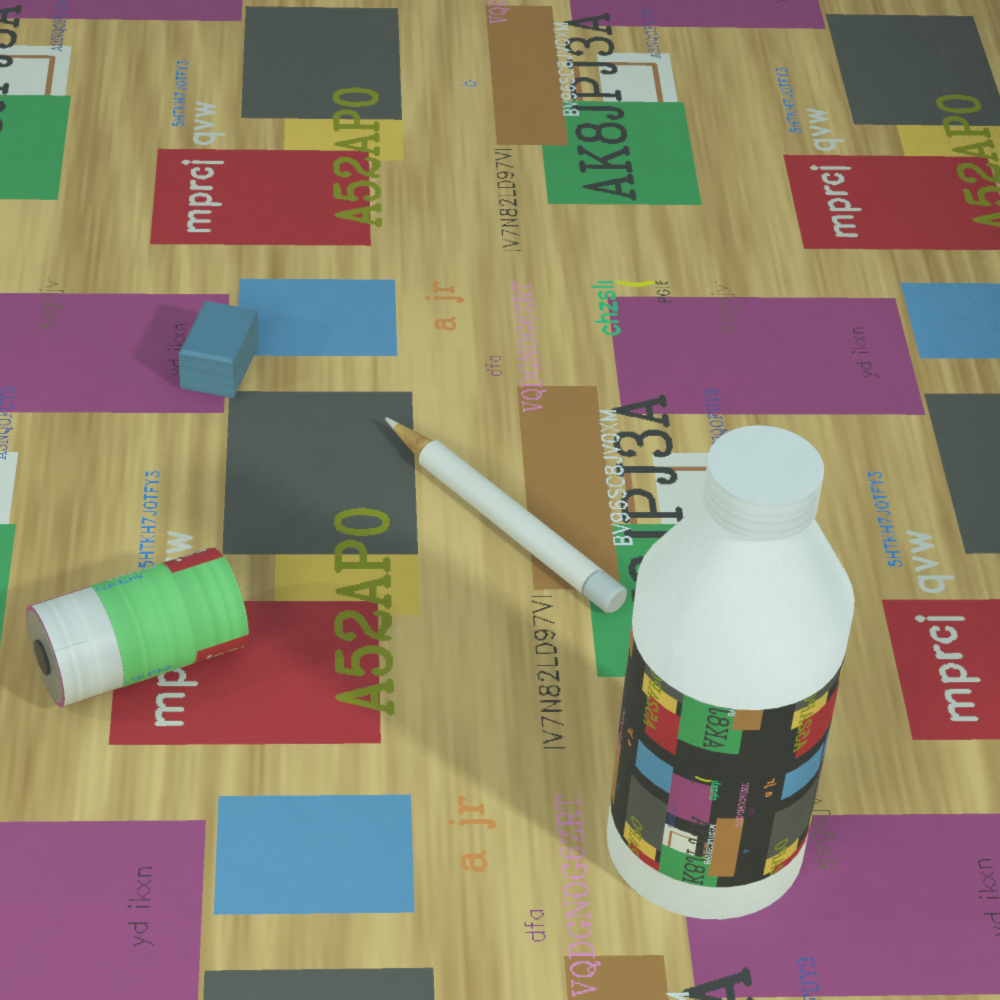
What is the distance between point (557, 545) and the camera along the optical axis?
829mm

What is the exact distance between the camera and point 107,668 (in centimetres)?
76.7

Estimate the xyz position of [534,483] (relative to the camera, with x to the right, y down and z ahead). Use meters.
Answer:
(0.012, -0.006, 0.866)

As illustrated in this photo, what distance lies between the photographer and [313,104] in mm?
1023

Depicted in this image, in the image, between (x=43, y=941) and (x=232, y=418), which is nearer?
(x=43, y=941)

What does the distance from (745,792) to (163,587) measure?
19.6cm

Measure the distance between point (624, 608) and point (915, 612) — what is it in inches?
3.77

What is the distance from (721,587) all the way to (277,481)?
0.801ft

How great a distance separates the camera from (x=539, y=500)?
0.860 m

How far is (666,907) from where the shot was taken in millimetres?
735

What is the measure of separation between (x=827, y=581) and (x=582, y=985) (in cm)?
14.0

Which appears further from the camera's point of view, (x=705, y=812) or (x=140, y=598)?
(x=140, y=598)

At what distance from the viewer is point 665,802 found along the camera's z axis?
707 millimetres

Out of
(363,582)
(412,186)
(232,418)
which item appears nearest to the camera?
(363,582)

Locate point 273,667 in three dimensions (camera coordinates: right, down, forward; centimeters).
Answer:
(-7.1, 5.3, 79.8)

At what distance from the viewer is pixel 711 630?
2.168 feet

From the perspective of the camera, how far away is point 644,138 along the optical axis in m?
1.016
